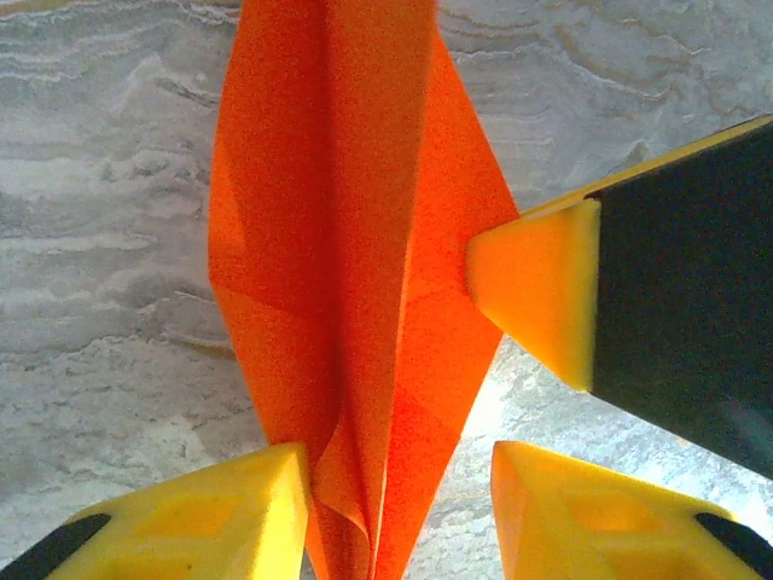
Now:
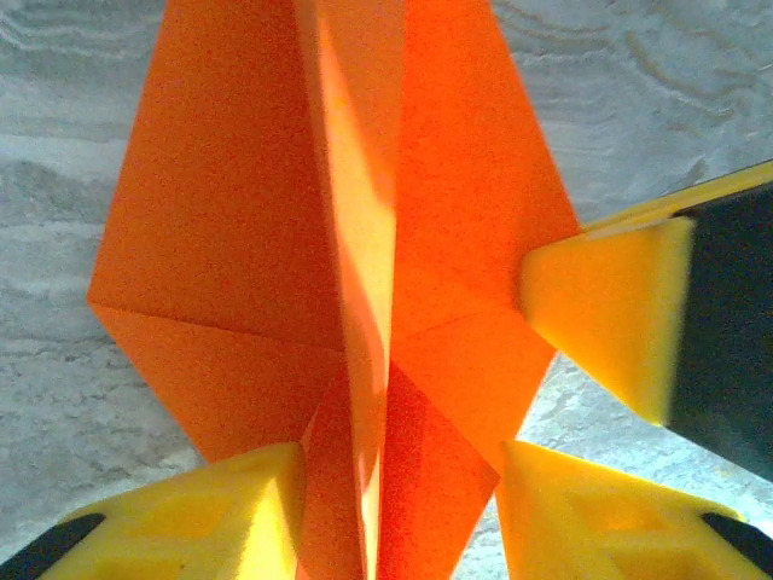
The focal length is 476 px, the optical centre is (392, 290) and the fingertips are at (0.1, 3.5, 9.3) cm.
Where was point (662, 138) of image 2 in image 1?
[599, 125]
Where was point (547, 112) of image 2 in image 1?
[484, 107]
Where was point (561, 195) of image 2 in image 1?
[500, 184]
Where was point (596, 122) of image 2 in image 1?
[533, 113]
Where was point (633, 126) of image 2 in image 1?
[570, 115]
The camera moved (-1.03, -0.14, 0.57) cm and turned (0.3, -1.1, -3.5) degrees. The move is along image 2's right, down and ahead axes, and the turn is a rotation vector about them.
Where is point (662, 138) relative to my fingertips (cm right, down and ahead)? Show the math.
Match in image 1: (599, 125)
Lens distortion: small
Without the rotation = (599, 125) rotated by (-0.3, 1.1, 3.5) degrees = (619, 140)
Parallax in x = 619 − 662 = -43 px
Pixels from centre = 619 − 392 = 227 px
Depth = (focal length × move right − pixels from centre × move ahead) ÷ parallax = (476 × (-1.03) − 227 × 0.57) ÷ (-43) = (-490.28 − 129.39) ÷ (-43) = -619.67 ÷ (-43) = 14.4 cm
Right of the camera ≈ 8.3 cm
Down from the camera ≈ -4.7 cm
Offset = (right, down, depth) − fingertips = (8.3, -4.7, 14.4) − (0.1, 3.5, 9.3) = (8.2, -8.2, 5.1) cm
Between the fingers? no
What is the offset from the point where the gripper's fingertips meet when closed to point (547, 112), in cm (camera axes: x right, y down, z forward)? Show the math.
Match in image 1: (484, 107)
Lens distortion: small
Without the rotation = (484, 107) rotated by (-0.3, 1.1, 3.5) degrees = (504, 115)
Parallax in x = 504 − 547 = -43 px
Pixels from centre = 504 − 392 = 112 px
Depth = (focal length × move right − pixels from centre × move ahead) ÷ parallax = (476 × (-1.03) − 112 × 0.57) ÷ (-43) = (-490.28 − 63.84) ÷ (-43) = -554.12 ÷ (-43) = 12.9 cm
Right of the camera = (x − centre x) × depth ÷ focal length = (547 − 392) × 12.9 ÷ 476 = 4.2 cm
Down from the camera = (y − centre y) × depth ÷ focal length = (112 − 290) × 12.9 ÷ 476 = -4.8 cm
Offset = (right, down, depth) − fingertips = (4.2, -4.8, 12.9) − (0.1, 3.5, 9.3) = (4.1, -8.3, 3.6) cm
Between the fingers? no
